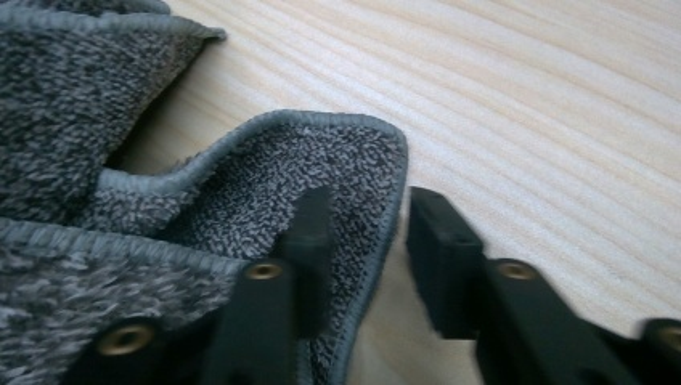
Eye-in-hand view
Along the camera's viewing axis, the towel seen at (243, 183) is 101 millimetres out.
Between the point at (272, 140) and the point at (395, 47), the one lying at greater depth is the point at (395, 47).
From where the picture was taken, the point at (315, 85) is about 136 millimetres away.
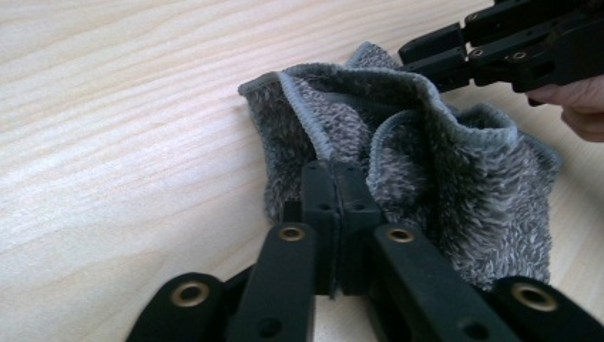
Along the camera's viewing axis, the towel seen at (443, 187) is 114 millimetres out.
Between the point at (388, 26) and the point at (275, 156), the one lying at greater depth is the point at (388, 26).
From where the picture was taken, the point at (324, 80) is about 161 millimetres away.
